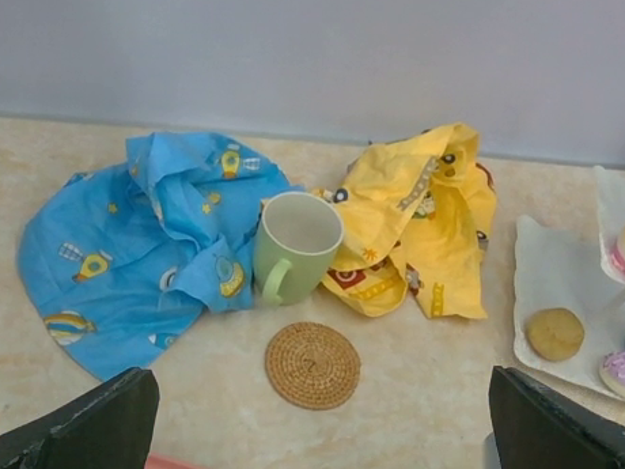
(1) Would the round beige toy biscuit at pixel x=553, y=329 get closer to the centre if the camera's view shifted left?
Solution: No
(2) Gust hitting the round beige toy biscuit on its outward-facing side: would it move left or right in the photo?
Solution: Left
